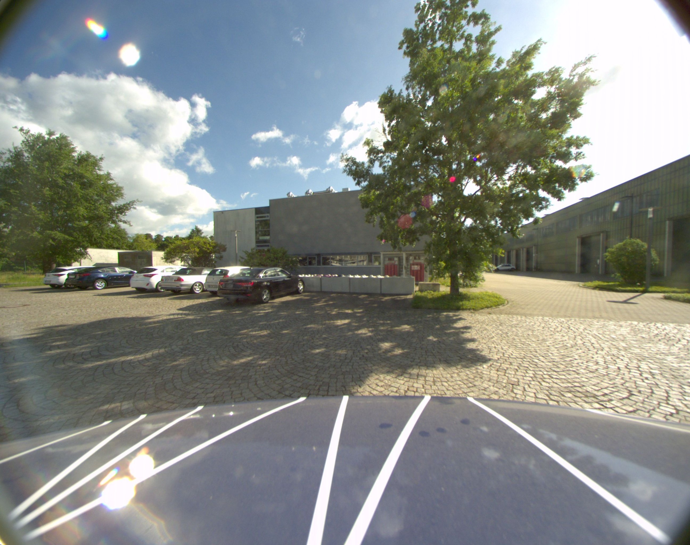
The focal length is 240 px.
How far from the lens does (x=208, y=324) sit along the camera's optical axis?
7.14m

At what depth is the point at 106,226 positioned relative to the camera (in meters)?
20.9

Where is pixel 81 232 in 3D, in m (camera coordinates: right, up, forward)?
(-21.10, 3.37, 19.33)

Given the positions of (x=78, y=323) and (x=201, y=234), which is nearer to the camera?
(x=78, y=323)

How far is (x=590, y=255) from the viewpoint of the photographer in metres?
32.4

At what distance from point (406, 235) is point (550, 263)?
148ft

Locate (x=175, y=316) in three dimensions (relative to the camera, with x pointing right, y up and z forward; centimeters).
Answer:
(-583, -138, 824)

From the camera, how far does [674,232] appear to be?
21122 mm

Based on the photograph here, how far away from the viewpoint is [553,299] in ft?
35.0

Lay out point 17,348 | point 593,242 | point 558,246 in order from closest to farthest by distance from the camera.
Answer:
point 17,348 < point 593,242 < point 558,246

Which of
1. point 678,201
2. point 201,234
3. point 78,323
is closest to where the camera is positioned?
point 78,323

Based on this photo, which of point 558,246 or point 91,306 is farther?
point 558,246

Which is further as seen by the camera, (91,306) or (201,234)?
(201,234)

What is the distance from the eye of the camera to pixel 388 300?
428 inches

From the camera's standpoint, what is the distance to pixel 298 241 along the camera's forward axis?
2579 centimetres

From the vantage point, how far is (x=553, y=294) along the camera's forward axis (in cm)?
1229

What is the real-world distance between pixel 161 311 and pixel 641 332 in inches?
560

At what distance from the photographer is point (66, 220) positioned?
20.6m

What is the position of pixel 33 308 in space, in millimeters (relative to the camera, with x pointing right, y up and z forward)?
(-12512, -1338, 9689)

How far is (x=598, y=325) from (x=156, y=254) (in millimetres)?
51770

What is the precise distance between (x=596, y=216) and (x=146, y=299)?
4647cm

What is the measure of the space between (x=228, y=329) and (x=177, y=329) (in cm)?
141

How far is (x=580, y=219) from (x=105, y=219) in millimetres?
54302
